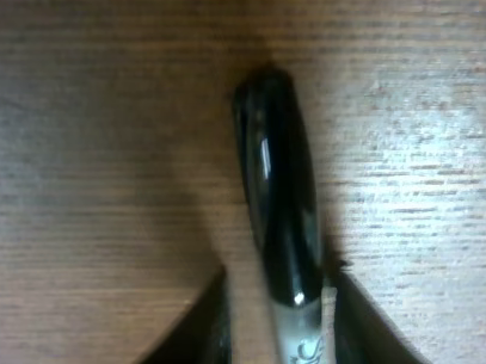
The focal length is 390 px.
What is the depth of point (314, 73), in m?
0.071
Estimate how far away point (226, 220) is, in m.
0.088
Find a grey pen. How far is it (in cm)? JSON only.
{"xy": [270, 133], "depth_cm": 6.8}
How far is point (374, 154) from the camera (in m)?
0.080
